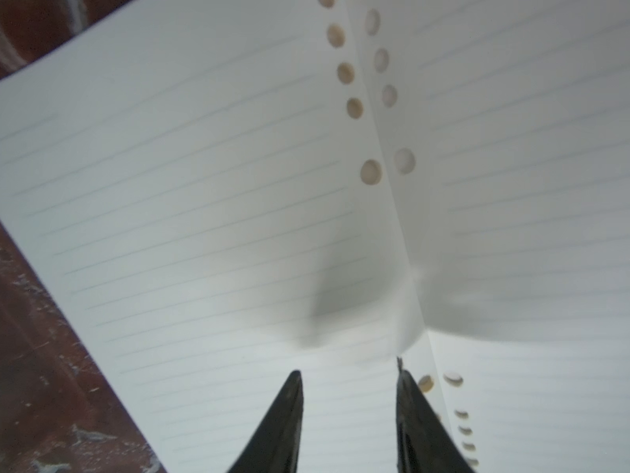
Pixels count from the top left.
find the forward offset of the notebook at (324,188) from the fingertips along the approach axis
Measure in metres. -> 0.026 metres
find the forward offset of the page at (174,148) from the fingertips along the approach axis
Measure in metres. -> 0.030 metres
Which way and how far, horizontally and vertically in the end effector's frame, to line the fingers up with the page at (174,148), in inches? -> left: 2.4 inches, up: 2.8 inches
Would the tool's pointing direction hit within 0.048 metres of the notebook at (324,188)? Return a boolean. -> false
